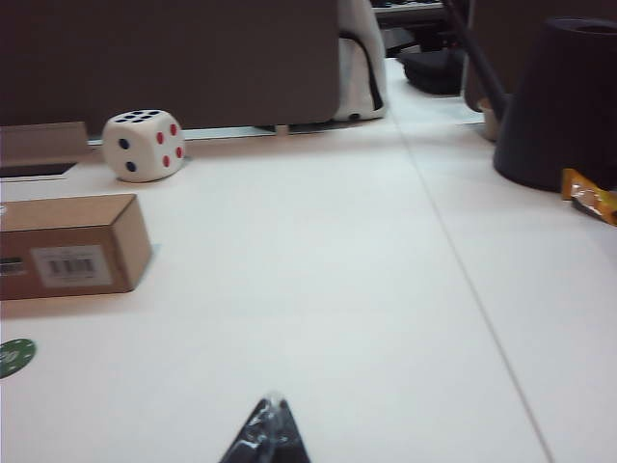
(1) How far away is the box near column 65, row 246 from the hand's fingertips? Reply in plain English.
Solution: The fingertips are 33.6 cm from the box near column 65, row 246.
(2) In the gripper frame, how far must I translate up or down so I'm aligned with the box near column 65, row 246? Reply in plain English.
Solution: The gripper's vertical error to the box near column 65, row 246, expressed in its own frame, is 12.1 cm down.
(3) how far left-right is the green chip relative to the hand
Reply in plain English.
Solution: 21.7 cm left, roughly.
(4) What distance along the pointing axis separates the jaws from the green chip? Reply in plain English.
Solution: The green chip is 16.6 cm ahead.
